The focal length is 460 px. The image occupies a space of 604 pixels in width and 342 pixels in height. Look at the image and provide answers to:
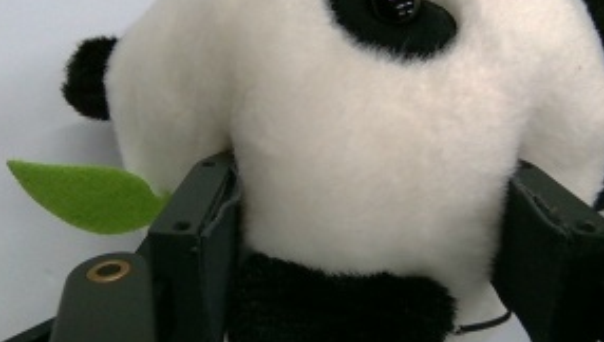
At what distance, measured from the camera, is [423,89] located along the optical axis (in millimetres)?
81

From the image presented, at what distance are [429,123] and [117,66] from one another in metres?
0.079

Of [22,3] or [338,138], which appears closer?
[338,138]

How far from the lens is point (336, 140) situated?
0.276ft

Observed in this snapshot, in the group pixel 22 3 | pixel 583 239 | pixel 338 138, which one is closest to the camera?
pixel 583 239

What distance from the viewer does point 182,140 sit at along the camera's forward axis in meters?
0.104

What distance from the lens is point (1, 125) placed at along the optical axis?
15.5 centimetres

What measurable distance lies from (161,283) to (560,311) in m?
0.059

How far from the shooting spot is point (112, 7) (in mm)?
201

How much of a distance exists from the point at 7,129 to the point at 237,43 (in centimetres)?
11.0

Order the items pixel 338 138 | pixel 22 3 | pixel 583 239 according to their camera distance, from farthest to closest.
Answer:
pixel 22 3 → pixel 338 138 → pixel 583 239

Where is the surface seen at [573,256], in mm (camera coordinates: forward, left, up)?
(64, -39, -12)

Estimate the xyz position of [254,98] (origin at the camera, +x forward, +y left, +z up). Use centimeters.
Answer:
(8.4, 0.9, 1.3)

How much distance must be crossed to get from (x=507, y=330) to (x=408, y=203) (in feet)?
0.440

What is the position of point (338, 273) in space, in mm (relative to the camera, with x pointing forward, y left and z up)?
(84, -7, -19)

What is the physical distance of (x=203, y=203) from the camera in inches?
2.98

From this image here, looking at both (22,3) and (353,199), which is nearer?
(353,199)

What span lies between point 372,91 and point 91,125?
118 millimetres

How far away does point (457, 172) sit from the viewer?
80 millimetres

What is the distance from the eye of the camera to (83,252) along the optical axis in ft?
0.466

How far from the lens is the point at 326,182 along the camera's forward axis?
3.12 inches

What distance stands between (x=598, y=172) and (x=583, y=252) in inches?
1.71
